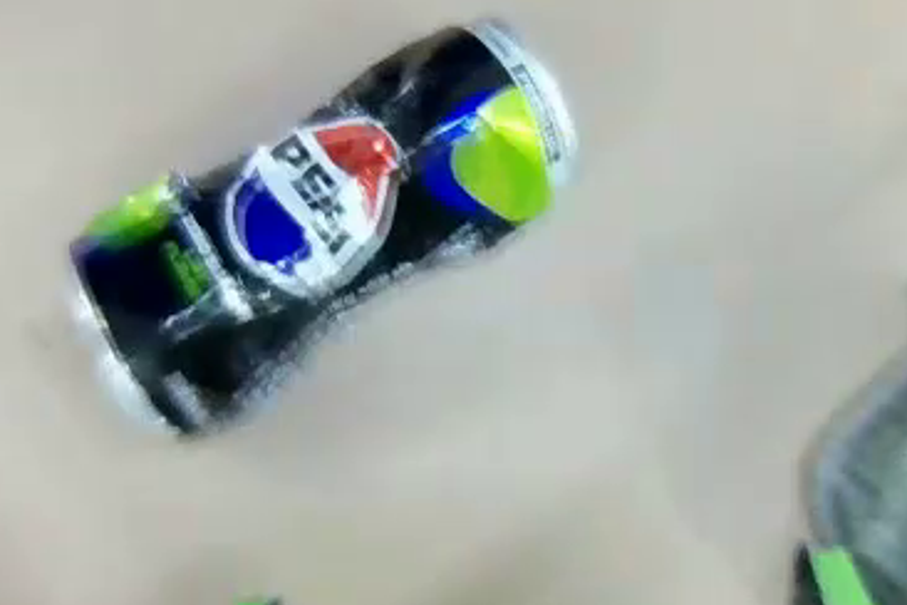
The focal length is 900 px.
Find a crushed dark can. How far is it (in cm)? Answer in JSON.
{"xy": [214, 276], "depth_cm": 20.6}
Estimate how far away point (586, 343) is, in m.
0.275
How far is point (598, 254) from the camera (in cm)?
27.8
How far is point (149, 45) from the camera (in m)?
0.253
